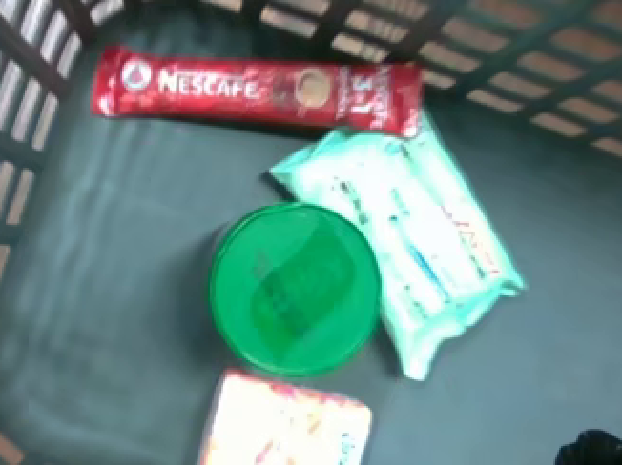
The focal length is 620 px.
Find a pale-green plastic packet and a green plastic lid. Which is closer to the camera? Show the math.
Pale-green plastic packet: at (380, 178), depth ≈ 29.2 cm
Green plastic lid: at (296, 269), depth ≈ 22.9 cm
Compare the depths: 22.9 < 29.2
Closer to the camera: green plastic lid
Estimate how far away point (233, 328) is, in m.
0.226
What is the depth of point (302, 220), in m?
0.229
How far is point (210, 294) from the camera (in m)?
0.225
